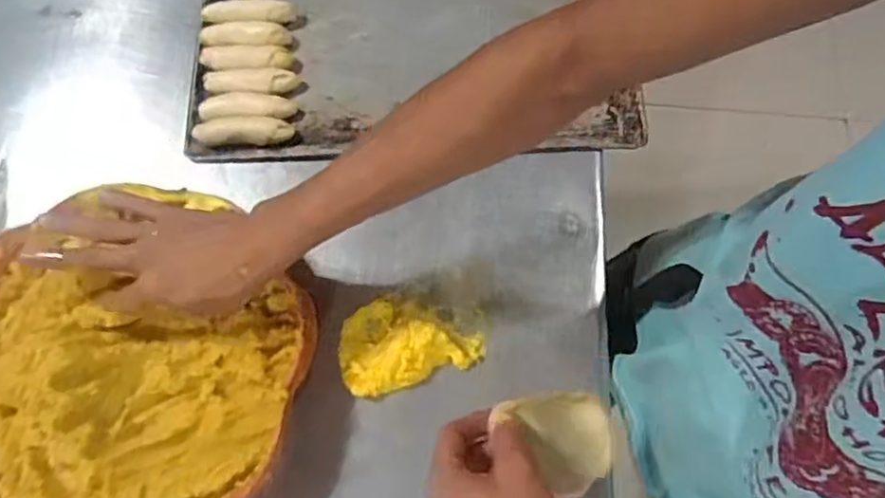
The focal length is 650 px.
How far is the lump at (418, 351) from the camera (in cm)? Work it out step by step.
Opposite edges: (342, 380), (483, 333)
Real size: about 12.9 cm
Size in the image = sqrt((483 - 342)^2 + (380 - 333)^2) = 149 px
Depth = focal length * real size / size in the image = 650 * 12.9 / 149 = 56.3 cm
